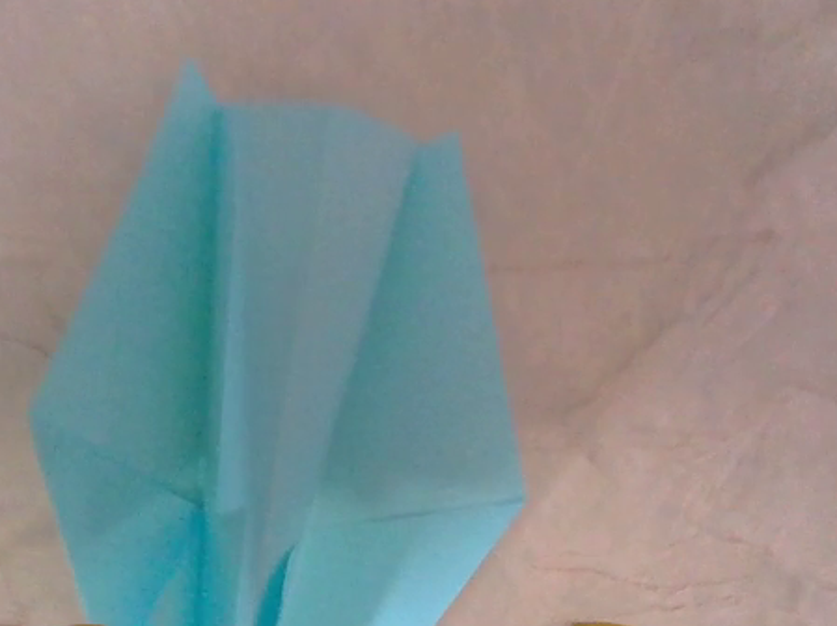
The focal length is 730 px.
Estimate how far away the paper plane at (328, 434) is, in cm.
18.9
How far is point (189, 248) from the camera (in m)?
0.188
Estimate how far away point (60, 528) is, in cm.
17.8
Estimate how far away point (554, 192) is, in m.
0.209
